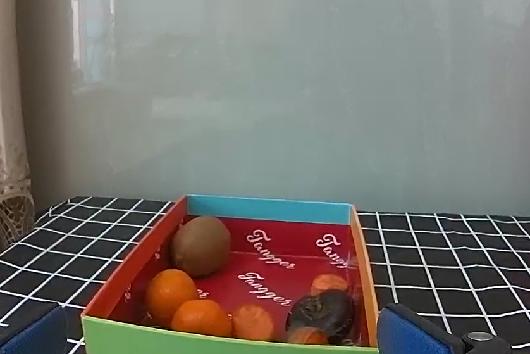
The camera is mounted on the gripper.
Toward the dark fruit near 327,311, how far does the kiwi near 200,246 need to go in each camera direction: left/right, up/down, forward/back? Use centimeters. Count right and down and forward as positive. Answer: [+9, +3, -10]
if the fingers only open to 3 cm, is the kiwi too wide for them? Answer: yes
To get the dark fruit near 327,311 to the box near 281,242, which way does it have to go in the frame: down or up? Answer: up
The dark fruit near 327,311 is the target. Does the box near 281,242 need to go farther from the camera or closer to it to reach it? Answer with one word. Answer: closer
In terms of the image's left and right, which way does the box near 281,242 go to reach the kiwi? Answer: left
